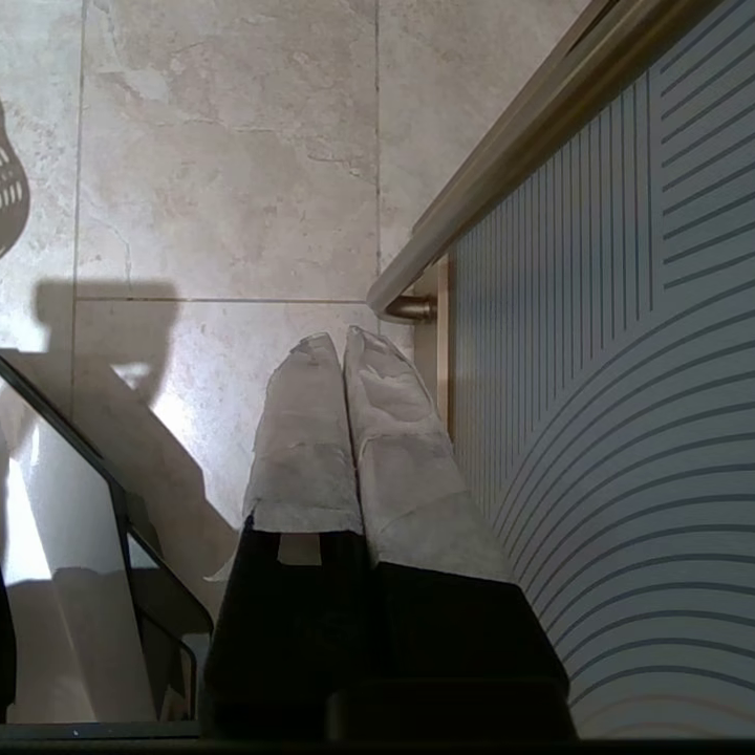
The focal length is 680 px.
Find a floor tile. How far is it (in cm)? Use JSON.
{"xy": [228, 95], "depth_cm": 74.4}
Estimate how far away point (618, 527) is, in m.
0.335
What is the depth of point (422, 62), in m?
0.753
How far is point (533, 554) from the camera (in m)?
0.433
